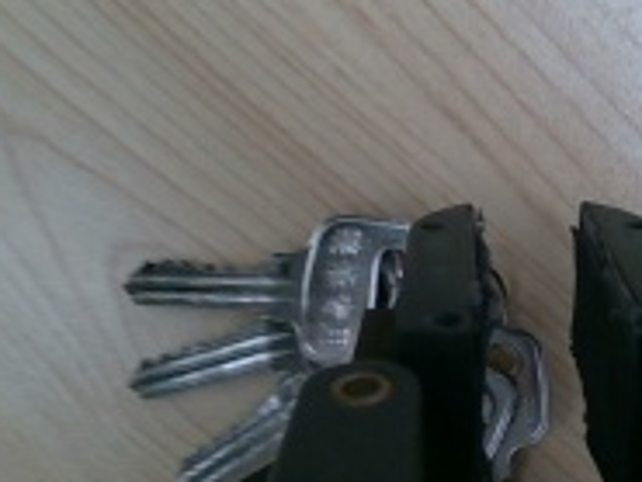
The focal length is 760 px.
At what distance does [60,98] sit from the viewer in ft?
0.460

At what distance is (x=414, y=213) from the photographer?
125 mm

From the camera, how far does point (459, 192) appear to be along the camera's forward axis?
12.3cm

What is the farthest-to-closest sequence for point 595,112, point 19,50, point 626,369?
point 19,50 > point 595,112 > point 626,369

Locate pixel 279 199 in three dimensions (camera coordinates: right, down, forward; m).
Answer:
(-0.006, -0.007, 0.131)

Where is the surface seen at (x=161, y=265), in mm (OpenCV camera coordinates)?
(-27, 4, 138)

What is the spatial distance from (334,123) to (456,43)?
2.4 cm

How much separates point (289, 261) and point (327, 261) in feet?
0.039

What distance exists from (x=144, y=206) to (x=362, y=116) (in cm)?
4.1

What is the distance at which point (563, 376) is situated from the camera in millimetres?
113

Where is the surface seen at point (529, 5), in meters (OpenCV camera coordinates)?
(0.033, -0.038, 0.117)

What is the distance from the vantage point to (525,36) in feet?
0.386

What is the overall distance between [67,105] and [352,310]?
6.7 cm

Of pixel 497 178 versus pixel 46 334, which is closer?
pixel 497 178

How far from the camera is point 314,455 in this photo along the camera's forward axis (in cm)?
6.2

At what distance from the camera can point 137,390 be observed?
5.56 inches

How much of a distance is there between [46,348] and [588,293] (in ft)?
0.328

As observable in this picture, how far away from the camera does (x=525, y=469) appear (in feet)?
0.411

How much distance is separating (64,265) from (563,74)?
0.093 m

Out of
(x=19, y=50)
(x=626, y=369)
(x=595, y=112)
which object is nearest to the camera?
(x=626, y=369)

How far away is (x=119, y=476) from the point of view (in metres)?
0.145

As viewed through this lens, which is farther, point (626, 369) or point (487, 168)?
point (487, 168)

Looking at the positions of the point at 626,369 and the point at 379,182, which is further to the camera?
the point at 379,182
